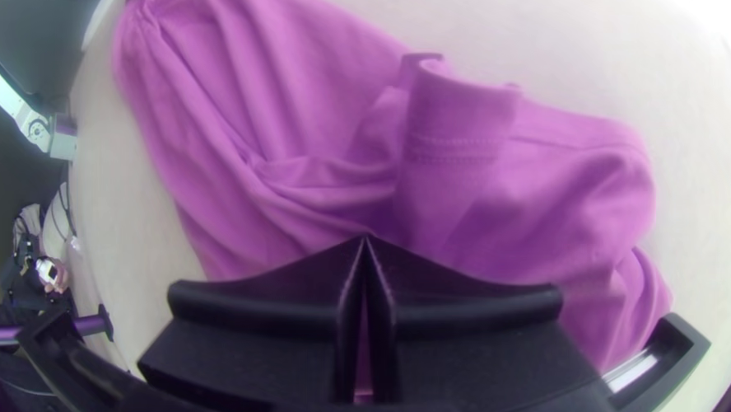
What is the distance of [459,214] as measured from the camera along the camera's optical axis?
89 mm

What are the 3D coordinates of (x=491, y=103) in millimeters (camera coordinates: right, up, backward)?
(34, 27, -67)

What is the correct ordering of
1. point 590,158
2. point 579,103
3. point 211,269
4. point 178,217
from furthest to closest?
1. point 178,217
2. point 211,269
3. point 579,103
4. point 590,158

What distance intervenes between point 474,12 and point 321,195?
0.379 feet

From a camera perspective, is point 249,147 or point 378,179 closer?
point 378,179

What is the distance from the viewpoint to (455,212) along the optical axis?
87 millimetres

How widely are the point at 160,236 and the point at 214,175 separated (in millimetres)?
112

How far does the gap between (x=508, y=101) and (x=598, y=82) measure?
81 millimetres

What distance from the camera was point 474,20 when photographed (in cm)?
10.9

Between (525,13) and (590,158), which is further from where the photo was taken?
(525,13)

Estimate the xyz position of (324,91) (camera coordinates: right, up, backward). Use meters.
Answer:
(-0.019, 0.051, -0.119)

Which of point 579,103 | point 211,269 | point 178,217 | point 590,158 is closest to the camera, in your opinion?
point 590,158

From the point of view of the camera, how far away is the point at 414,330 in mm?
38

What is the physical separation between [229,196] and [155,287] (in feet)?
0.511

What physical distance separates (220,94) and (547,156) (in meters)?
0.162

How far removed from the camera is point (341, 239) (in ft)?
0.357

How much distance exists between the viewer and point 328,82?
0.391ft

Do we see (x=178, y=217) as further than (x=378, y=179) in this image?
Yes

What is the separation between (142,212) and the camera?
194mm

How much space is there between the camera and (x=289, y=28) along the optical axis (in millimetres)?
123

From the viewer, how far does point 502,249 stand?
0.291 feet

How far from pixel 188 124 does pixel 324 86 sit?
87 millimetres

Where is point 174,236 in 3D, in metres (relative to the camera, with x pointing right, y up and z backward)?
(-0.143, -0.027, -0.177)
